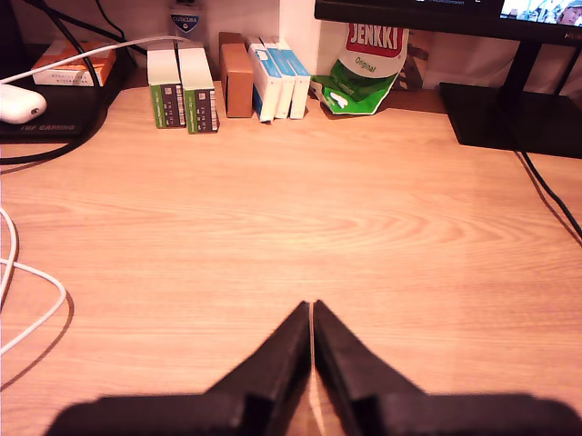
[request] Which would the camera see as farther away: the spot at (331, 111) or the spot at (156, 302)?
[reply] That's the spot at (331, 111).
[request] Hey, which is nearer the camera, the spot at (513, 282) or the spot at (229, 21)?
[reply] It looks like the spot at (513, 282) is nearer.
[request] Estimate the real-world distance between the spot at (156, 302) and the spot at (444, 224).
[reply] 24.0 centimeters or so.
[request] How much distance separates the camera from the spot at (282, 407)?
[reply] The spot at (282, 407) sits about 8.1 centimeters away.
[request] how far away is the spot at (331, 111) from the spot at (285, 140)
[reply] Roughly 10.3 centimeters.
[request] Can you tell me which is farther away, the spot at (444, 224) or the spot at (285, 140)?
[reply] My answer is the spot at (285, 140).
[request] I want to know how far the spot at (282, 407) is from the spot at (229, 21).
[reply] I get 56.4 centimeters.
